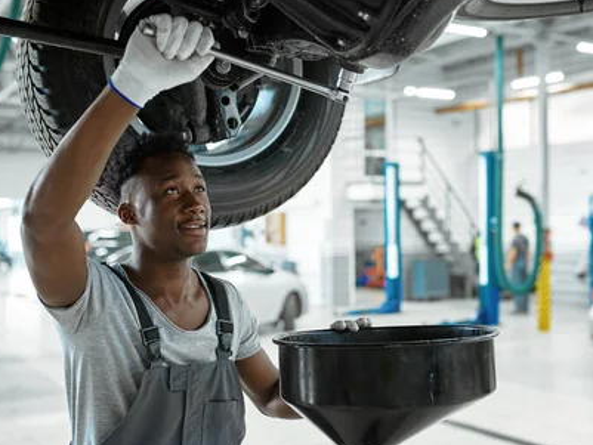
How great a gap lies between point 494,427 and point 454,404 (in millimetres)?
3487

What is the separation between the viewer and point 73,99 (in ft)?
6.18

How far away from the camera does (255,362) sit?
190cm

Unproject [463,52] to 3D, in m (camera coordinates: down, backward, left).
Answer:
(-2.80, -13.30, -2.75)

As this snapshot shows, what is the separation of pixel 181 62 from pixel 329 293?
11.5m

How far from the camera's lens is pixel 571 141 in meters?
15.1

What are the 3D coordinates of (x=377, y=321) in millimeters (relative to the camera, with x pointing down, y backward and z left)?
(1298, -10545, -1066)

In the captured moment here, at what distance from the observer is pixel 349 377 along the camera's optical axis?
1358 mm

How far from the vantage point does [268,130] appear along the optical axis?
2221 mm

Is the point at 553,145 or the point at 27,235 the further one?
the point at 553,145

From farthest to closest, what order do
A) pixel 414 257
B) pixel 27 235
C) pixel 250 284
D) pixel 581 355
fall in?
1. pixel 414 257
2. pixel 250 284
3. pixel 581 355
4. pixel 27 235

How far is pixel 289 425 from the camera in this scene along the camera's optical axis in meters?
4.84

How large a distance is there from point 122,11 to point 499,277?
7.20 m

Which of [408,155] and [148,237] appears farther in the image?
[408,155]

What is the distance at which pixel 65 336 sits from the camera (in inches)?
62.8

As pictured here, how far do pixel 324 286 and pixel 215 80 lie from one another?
11.1 metres

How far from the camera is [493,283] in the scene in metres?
9.59

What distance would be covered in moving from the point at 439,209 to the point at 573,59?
4.10 metres

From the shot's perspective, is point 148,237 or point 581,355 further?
point 581,355

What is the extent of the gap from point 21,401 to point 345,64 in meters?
4.77

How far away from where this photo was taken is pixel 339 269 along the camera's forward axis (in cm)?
1273

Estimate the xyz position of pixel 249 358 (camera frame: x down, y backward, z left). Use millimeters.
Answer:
(318, -1891, 110)

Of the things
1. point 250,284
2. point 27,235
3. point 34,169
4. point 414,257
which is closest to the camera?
point 27,235
